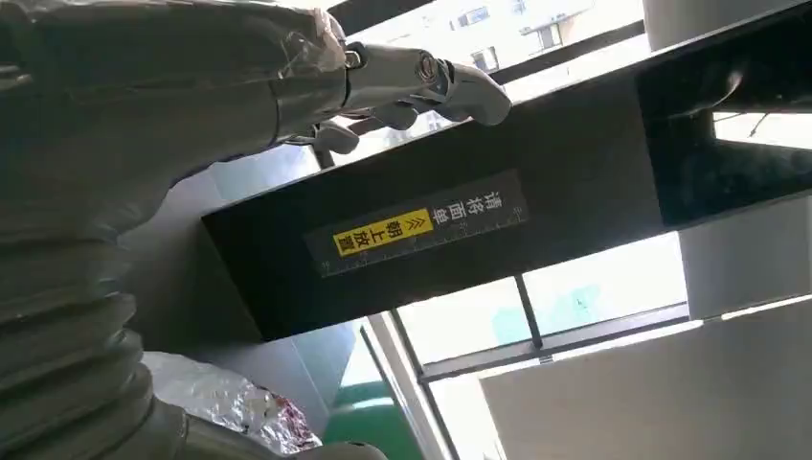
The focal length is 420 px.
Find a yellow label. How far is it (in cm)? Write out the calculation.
Pixel: (410, 224)
Endpoints: (336, 246), (430, 218)
Span in the image = √((430 − 336)² + (246 − 218)²) = 98 px
Actual span ≈ 8.7 cm
Depth = focal length × actual span ÷ span in the image = 420 × 8.7 ÷ 98 = 37.3 cm
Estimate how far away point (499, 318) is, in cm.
237.0
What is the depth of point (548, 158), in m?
0.33
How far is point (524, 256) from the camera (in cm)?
35.6
